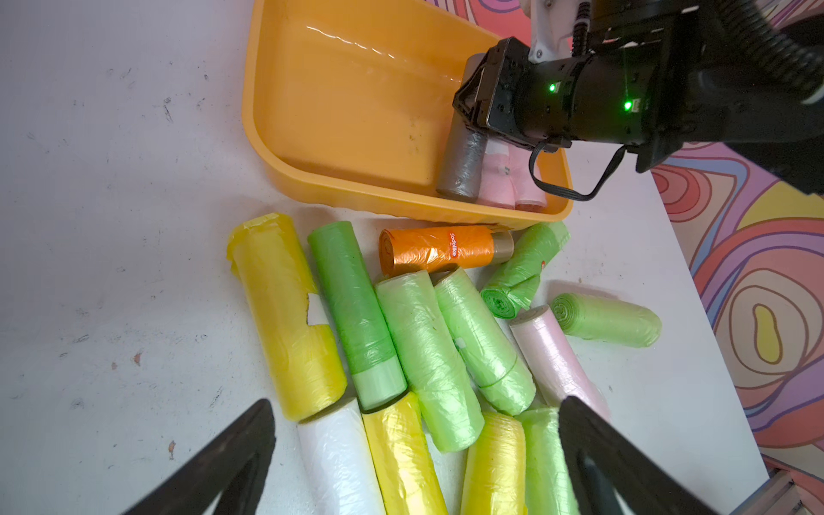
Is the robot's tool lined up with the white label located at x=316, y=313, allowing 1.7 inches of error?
no
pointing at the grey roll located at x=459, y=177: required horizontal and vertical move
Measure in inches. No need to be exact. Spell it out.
right two inches, up one inch
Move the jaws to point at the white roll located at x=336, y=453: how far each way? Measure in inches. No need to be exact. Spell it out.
left two inches, down five inches
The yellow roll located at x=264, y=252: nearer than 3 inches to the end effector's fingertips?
no
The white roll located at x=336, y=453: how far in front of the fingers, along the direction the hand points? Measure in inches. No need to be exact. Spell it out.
two inches
